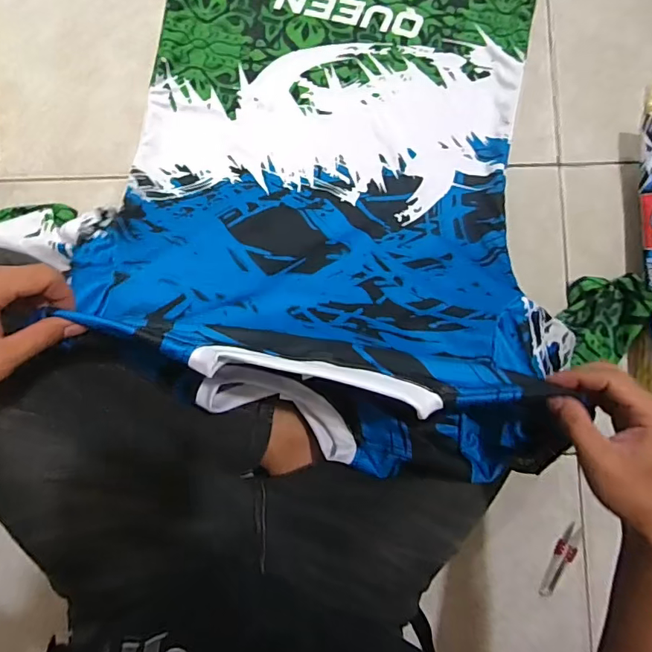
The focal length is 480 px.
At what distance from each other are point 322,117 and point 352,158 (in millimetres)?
68

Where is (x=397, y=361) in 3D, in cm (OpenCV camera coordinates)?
(5.5, 2.7, 40.0)

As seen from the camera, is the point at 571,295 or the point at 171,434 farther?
the point at 571,295

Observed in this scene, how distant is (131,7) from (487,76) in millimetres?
484

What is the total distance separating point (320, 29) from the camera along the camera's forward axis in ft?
2.010

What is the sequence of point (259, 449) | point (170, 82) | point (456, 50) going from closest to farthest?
point (259, 449) < point (170, 82) < point (456, 50)

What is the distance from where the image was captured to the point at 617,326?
67.4cm

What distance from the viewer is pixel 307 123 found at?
62.2 cm

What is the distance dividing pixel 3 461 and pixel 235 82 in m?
0.509

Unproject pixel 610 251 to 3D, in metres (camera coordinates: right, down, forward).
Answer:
(0.396, -0.109, 0.715)

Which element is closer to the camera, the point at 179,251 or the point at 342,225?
the point at 179,251

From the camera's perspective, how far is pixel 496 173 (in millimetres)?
645

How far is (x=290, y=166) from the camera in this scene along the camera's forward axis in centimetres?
62.3

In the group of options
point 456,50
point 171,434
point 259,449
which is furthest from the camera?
point 456,50

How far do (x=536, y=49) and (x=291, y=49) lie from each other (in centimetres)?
33.9

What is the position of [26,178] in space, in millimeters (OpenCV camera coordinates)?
(-383, -188, 567)

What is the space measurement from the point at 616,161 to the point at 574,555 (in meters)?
0.536

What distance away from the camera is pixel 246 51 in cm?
60.0

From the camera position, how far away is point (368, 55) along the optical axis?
0.626 m

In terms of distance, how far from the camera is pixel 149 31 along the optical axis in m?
0.580

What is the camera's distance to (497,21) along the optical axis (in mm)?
653

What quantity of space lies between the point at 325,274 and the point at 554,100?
425 millimetres

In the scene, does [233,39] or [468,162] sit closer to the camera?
[233,39]
